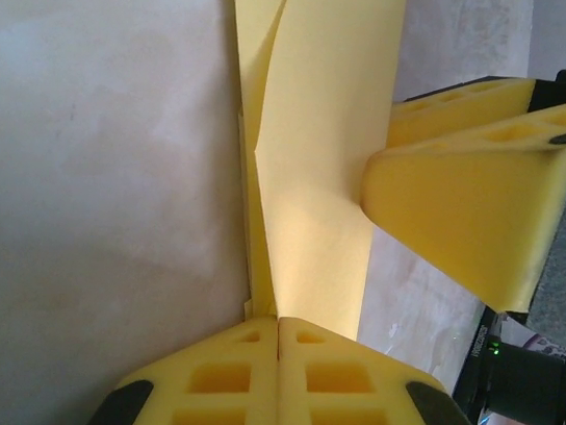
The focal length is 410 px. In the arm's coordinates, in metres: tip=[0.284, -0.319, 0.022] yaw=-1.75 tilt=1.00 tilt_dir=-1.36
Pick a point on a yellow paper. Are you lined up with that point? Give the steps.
Yellow paper: at (313, 144)
Where the gripper would land, going straight down: (251, 329)
Error right in the picture ≈ 0.010 m
Error up in the picture ≈ 0.045 m
Picture right, in the arm's axes = (cos(yaw), sin(yaw)) = (cos(-1.75), sin(-1.75)) = (-0.178, -0.984)
Picture up, in the arm's axes = (-sin(yaw), cos(yaw)) = (0.984, -0.178)
Move = error right * picture right + error up * picture up = 0.010 * (-0.178, -0.984) + 0.045 * (0.984, -0.178) = (0.043, -0.018) m
Goal = tip + move = (0.284, -0.319) + (0.043, -0.018) = (0.327, -0.337) m
Length of the move = sqrt(0.043^2 + (-0.018)^2) = 0.047 m
Lined up (within 0.02 m)? 0.047 >= 0.02, so no
